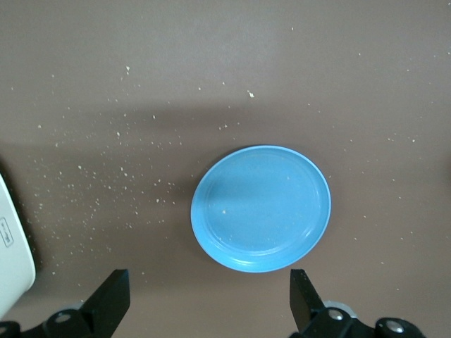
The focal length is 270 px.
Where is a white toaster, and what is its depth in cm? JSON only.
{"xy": [10, 246], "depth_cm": 34.0}
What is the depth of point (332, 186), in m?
0.41
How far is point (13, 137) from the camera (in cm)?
34.0
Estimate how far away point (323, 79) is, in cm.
35.6
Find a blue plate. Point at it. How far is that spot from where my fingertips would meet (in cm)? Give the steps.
Where the fingertips would meet: at (210, 275), depth ≈ 16.4 cm
Blue plate: at (261, 208), depth ≈ 40.0 cm
Ahead = object depth - fingertip depth = 40.0 - 16.4 = 23.6 cm
Right of the fingertips ≈ 5.9 cm
Down from the fingertips ≈ -0.8 cm
Distance = sqrt(ahead^2 + right^2 + down^2) = sqrt(23.6^2 + 5.9^2 + (-0.8)^2) = 24.3 cm
